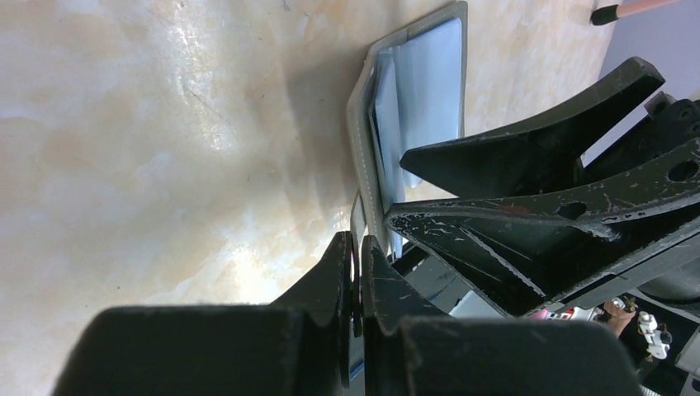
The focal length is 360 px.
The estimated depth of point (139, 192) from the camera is 13.1 cm.
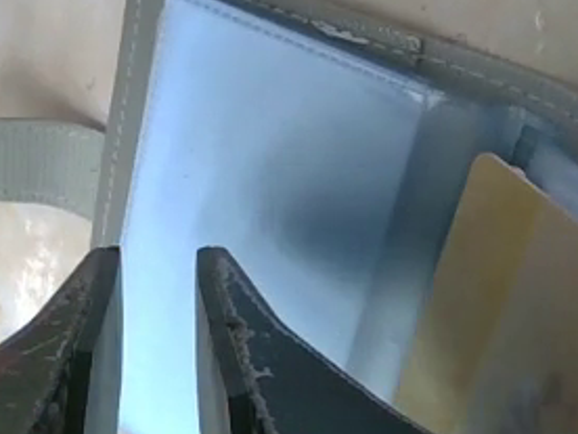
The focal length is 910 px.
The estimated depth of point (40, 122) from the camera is 18.4 cm.
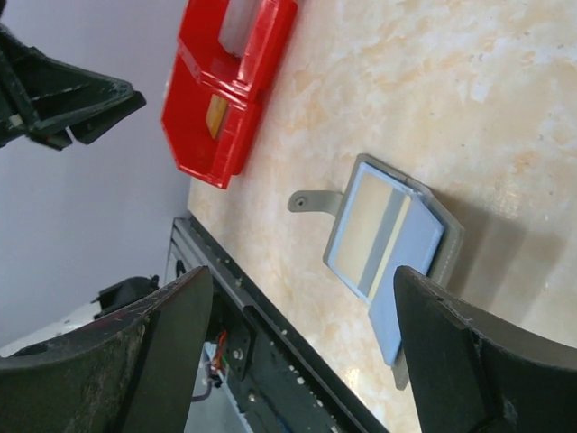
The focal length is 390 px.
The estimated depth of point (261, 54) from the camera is 42.5 cm.
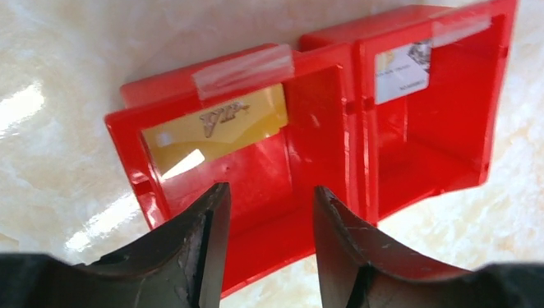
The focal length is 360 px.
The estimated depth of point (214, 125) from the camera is 22.7 cm.
